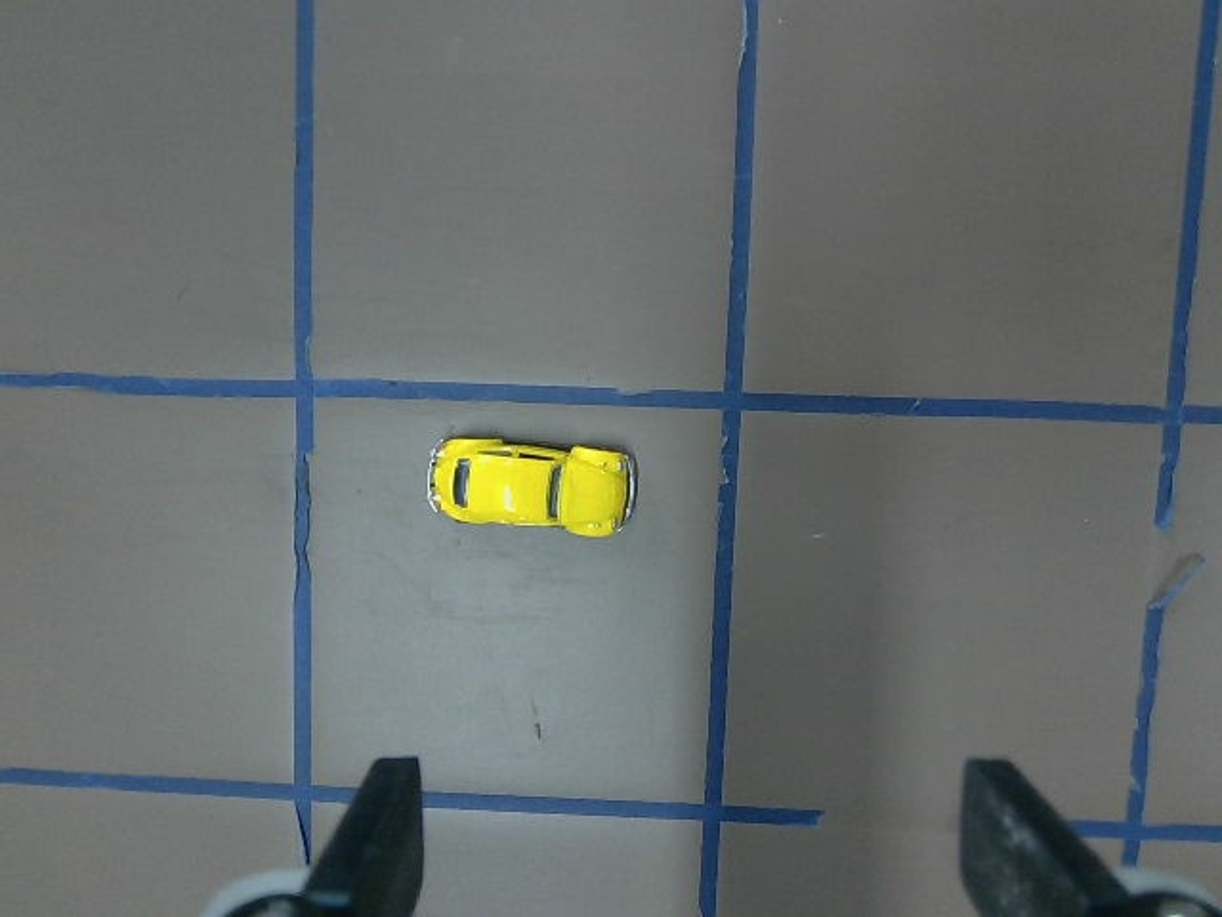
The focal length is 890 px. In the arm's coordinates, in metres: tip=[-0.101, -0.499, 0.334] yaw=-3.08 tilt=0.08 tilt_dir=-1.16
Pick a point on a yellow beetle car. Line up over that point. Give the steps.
Yellow beetle car: at (579, 488)
Where the gripper would land: (660, 538)
Offset right in the picture ≈ -0.042 m
Offset up in the picture ≈ 0.032 m
Picture right, in the arm's axes = (cos(yaw), sin(yaw)) = (cos(-3.08), sin(-3.08)) = (-0.998, -0.062)
Picture up, in the arm's axes = (-sin(yaw), cos(yaw)) = (0.062, -0.998)
Move = offset right × picture right + offset up × picture up = -0.042 × (-0.998, -0.062) + 0.032 × (0.062, -0.998) = (0.044, -0.029) m
New position = tip + move = (-0.101, -0.499) + (0.044, -0.029) = (-0.057, -0.528) m
Length of the move = √(0.044² + (-0.029)²) = 0.053 m
Lined up before moving (within 0.02 m)? 0.053 ≥ 0.02, so no
